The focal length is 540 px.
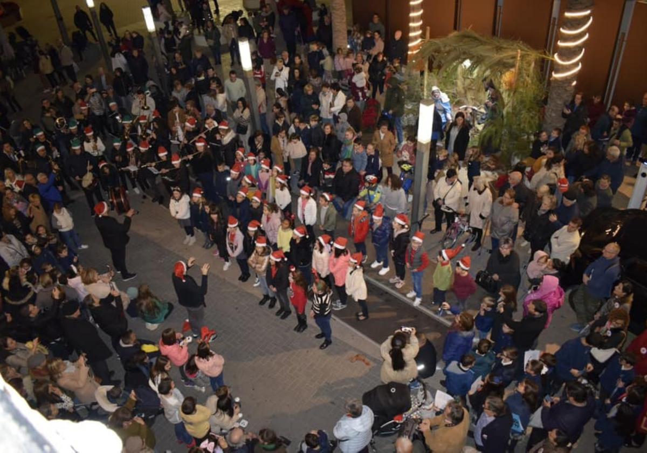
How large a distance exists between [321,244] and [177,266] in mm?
2393

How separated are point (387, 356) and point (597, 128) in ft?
26.3

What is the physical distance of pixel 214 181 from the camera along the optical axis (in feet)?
41.5

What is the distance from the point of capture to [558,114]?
12.4m

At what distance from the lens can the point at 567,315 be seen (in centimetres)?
941

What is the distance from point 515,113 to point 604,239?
4816 mm

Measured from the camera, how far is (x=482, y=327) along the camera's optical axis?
26.9 feet

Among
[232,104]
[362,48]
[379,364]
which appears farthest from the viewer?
[362,48]

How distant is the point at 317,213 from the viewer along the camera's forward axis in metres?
12.7

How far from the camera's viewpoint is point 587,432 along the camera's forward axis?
760cm

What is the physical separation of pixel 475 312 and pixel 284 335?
339 cm

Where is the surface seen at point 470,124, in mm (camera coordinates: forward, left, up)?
(13508, -3683, 2552)

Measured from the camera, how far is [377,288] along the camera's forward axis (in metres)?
10.4

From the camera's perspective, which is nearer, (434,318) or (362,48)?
(434,318)

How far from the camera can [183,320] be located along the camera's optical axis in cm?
1030

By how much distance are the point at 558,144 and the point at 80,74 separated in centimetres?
1761

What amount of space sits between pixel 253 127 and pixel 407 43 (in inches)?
304

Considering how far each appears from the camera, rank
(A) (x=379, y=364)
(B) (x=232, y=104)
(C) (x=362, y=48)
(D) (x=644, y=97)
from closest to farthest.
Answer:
1. (A) (x=379, y=364)
2. (D) (x=644, y=97)
3. (B) (x=232, y=104)
4. (C) (x=362, y=48)

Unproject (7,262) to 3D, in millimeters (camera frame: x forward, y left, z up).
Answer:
(10180, 5943, -685)

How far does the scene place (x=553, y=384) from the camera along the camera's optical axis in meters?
7.73

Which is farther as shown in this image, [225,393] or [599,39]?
[599,39]

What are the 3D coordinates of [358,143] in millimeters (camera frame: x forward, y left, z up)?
(11672, -751, 1798)

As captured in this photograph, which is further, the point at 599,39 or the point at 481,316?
the point at 599,39
